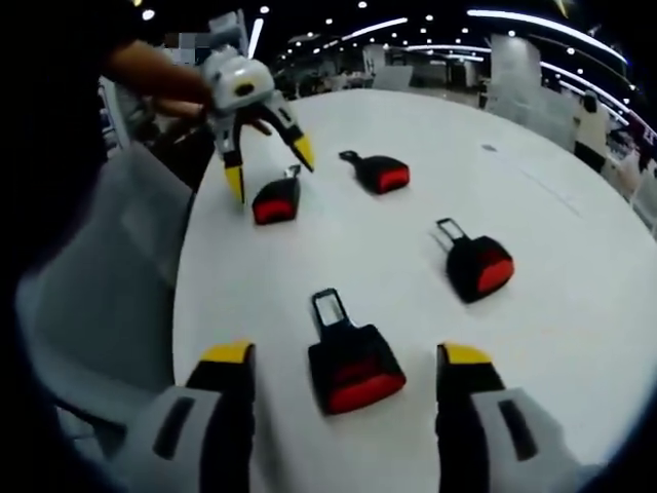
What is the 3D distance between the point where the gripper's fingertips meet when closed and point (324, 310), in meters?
0.041

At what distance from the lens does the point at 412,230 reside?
20.6 cm

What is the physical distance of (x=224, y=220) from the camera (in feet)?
0.897

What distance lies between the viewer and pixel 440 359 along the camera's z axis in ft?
0.286

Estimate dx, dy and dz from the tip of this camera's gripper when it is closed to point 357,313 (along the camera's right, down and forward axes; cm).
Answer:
(1.1, -1.6, 2.9)

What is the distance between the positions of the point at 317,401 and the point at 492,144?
58.0 centimetres

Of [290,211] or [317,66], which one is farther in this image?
[317,66]

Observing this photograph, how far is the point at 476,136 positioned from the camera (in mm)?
412

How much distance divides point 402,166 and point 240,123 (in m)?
0.223

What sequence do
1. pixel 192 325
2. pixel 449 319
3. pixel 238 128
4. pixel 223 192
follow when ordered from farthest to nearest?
1. pixel 223 192
2. pixel 238 128
3. pixel 192 325
4. pixel 449 319

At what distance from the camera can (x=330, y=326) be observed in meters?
0.137

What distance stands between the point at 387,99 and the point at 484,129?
1.998 ft

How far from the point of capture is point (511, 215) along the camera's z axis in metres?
0.202

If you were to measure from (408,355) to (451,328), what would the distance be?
3.8cm

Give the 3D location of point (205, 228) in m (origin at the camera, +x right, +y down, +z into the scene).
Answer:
(-0.189, -0.032, 0.269)

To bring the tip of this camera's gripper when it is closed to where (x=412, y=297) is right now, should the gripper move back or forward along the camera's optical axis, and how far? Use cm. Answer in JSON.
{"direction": "forward", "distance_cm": 3.1}

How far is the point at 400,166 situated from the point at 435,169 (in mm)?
90

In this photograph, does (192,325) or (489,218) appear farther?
(489,218)

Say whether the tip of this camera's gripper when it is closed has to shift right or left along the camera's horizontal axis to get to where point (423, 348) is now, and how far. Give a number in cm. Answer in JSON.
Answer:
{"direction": "right", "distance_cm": 5.4}

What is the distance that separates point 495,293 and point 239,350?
0.188 meters

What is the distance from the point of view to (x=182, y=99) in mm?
209

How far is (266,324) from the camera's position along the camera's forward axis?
0.518 feet

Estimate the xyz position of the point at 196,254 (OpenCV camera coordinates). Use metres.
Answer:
(-0.178, 0.004, 0.233)

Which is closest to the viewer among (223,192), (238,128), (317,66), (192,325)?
(192,325)

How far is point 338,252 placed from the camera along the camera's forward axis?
200mm

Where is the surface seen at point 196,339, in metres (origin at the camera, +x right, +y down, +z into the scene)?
(-0.125, 0.079, 0.152)

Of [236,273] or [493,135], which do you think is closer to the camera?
[236,273]
